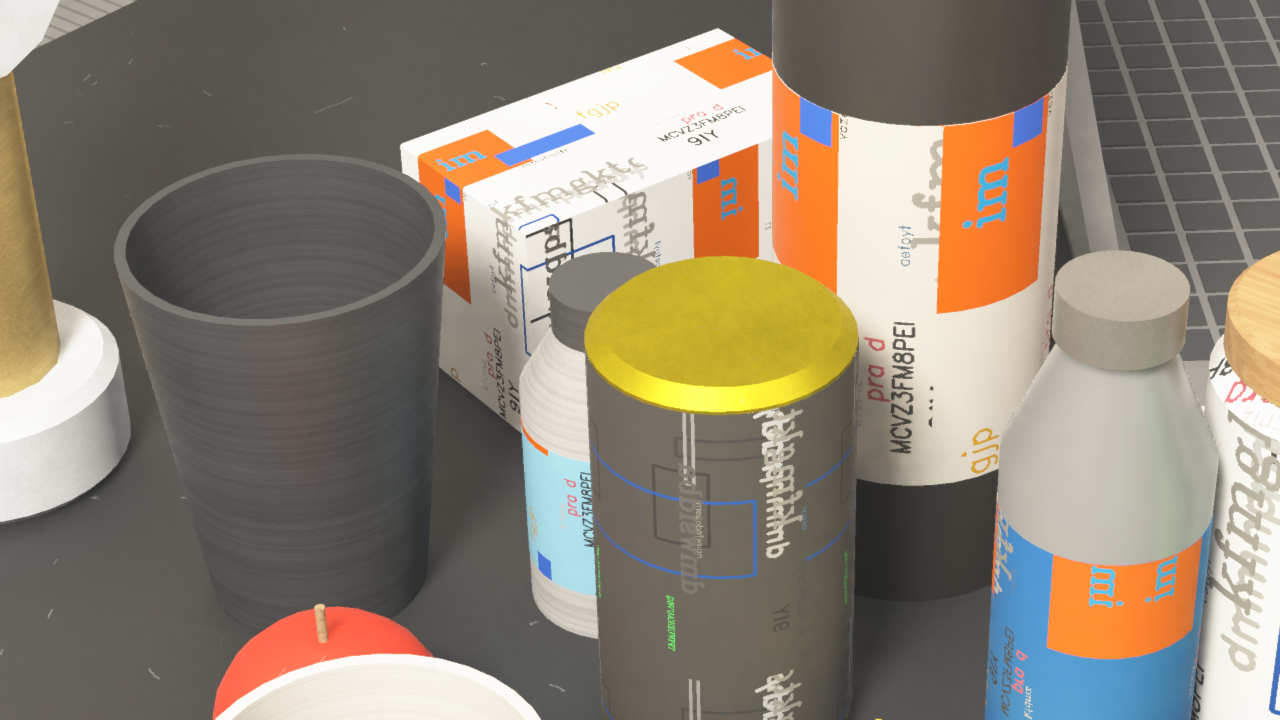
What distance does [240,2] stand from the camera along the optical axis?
1080mm

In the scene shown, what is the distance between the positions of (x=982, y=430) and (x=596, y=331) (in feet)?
0.424

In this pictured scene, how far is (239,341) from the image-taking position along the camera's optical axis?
0.679m

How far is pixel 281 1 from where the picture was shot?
3.542 ft

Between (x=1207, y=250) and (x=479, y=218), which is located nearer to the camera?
(x=479, y=218)

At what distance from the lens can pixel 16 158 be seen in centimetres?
76.3

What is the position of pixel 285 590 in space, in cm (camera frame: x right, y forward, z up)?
(-9.6, 73.5, -6.2)

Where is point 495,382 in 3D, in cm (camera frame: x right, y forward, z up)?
(-4.4, 82.9, -0.7)

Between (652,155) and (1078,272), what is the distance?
0.223 m

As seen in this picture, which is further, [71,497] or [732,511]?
[71,497]

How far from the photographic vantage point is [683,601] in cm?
66.1

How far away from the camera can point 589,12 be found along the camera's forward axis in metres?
1.064

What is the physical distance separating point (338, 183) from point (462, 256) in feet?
0.258

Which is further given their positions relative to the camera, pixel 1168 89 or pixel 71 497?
pixel 1168 89

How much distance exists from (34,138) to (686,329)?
1.376 feet

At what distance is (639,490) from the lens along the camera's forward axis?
649 millimetres

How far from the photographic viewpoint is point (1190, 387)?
623mm
